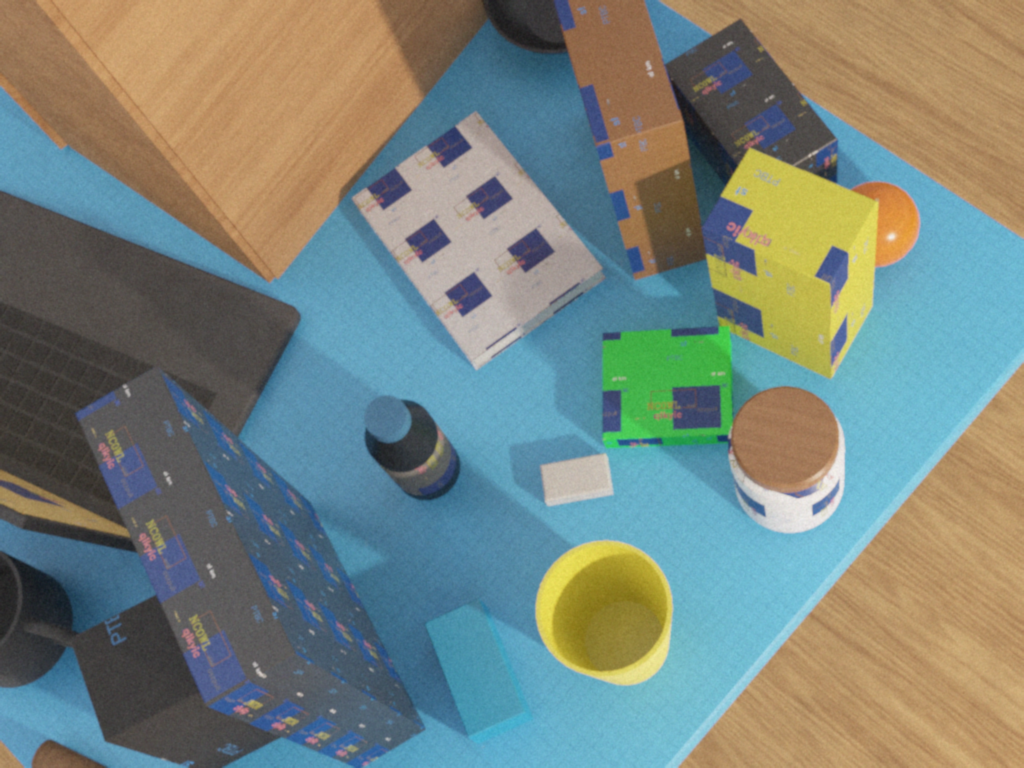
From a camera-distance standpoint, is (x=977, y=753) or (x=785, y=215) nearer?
(x=785, y=215)

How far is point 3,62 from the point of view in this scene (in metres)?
1.155

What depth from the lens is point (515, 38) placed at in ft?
4.091

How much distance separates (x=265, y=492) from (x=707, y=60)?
0.463 m

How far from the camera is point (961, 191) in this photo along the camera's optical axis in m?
1.899

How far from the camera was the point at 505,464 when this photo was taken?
1.143 metres

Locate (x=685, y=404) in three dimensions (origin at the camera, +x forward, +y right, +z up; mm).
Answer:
(1109, 125, -15)

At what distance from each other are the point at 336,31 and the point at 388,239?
0.562 ft

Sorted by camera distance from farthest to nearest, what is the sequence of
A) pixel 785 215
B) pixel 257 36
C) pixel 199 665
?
pixel 257 36
pixel 785 215
pixel 199 665

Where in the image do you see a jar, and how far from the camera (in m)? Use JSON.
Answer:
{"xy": [787, 459], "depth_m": 0.992}

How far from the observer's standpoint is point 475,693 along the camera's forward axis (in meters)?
1.054

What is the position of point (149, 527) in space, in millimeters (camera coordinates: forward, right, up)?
(862, -203, -81)

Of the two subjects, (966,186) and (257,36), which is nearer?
(257,36)

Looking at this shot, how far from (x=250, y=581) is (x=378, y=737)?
0.246m

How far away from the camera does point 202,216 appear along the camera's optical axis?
45.83 inches

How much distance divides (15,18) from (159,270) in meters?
0.315

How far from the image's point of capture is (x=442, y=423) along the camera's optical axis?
3.820 feet

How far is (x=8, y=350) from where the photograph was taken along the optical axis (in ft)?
4.090
